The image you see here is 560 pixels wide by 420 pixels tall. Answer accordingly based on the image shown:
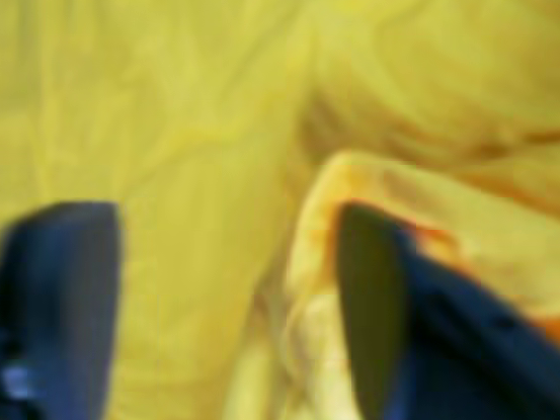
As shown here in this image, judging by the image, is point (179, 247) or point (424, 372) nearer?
point (424, 372)

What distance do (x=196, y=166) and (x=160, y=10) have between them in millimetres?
76

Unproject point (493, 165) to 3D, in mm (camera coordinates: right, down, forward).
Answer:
(75, -15, 209)

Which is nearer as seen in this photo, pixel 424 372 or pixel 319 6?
pixel 424 372

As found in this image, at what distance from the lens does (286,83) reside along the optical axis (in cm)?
23.8

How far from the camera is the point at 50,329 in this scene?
8.2 cm

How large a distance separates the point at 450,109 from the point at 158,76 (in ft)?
0.42

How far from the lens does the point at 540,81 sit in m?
0.21

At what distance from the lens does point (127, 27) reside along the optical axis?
0.874ft

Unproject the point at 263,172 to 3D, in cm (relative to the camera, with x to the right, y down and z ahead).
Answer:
(-0.8, -1.5, 23.7)

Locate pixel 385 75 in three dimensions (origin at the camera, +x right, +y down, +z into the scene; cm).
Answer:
(4.0, -5.1, 22.7)

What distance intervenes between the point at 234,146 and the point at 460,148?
0.09 metres

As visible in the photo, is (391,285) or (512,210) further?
(512,210)

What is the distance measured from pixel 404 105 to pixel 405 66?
1.5 centimetres

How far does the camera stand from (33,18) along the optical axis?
0.929ft

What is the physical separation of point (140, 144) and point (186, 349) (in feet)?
0.32

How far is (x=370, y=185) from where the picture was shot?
205mm

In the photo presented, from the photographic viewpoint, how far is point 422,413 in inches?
3.45

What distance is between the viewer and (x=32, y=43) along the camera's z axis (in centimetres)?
28.1

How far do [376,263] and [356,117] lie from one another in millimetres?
136

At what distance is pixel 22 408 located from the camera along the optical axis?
0.08m
